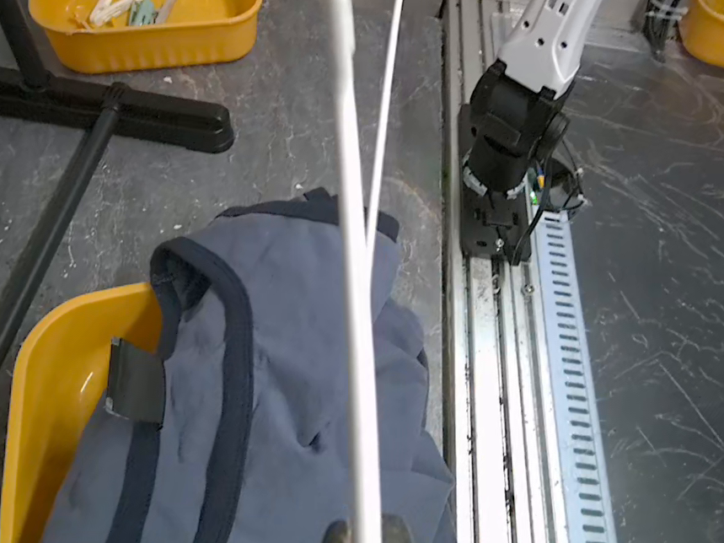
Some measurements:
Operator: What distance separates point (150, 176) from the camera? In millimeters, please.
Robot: That's 571 millimeters.
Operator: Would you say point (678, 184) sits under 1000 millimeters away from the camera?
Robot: yep
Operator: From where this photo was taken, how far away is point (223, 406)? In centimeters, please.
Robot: Around 30.9 centimeters.
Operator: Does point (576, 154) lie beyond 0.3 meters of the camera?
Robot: yep
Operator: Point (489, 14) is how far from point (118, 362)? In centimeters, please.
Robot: roughly 68.0 centimeters
